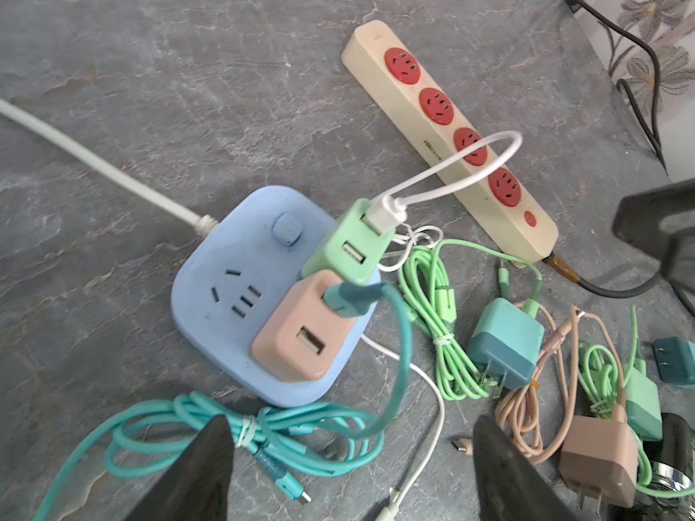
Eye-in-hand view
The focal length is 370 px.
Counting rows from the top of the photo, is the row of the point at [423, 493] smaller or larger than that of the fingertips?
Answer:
larger
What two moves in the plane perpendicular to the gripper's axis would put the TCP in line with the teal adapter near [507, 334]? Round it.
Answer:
right 10 cm; down 9 cm
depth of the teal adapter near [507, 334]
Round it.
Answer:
approx. 25 cm
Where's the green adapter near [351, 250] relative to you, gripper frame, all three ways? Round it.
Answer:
left 0 cm; up 0 cm; forward 9 cm
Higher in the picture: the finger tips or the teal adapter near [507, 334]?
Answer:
the teal adapter near [507, 334]
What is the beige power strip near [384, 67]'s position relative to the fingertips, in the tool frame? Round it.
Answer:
right 3 cm; up 6 cm; forward 27 cm
